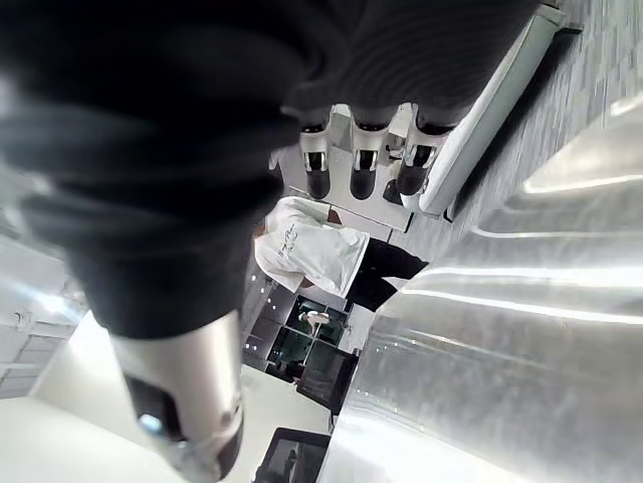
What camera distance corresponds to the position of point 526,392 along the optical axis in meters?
0.209

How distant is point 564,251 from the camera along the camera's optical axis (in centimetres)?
22.2

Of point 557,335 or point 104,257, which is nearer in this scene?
point 104,257

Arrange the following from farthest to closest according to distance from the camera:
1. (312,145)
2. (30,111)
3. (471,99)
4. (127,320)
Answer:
(312,145) > (471,99) > (127,320) > (30,111)

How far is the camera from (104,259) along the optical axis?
0.186 feet

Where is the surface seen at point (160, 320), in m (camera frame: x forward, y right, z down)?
(0.067, -0.033, 0.015)

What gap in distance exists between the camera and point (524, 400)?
0.208 m

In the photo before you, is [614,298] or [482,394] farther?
[482,394]

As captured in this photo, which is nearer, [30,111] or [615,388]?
[30,111]

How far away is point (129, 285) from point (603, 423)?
0.230m

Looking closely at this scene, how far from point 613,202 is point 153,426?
27.9 cm

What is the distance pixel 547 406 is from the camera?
192 millimetres

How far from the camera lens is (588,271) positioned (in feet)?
0.648

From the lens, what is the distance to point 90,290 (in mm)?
63

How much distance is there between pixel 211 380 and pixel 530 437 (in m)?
0.220

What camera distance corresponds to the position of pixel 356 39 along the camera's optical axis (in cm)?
6.3

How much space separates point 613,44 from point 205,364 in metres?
1.814

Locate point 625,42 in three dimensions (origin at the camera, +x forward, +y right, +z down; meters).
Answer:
(1.084, 1.165, -0.783)

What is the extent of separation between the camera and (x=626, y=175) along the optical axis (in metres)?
0.198

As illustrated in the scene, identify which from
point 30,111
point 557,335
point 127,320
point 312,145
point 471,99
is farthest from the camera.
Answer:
point 557,335

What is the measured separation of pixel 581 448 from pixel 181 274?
0.226 m

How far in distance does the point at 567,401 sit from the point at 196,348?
22.0 cm

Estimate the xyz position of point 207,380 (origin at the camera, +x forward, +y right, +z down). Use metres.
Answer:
(0.078, -0.027, 0.033)
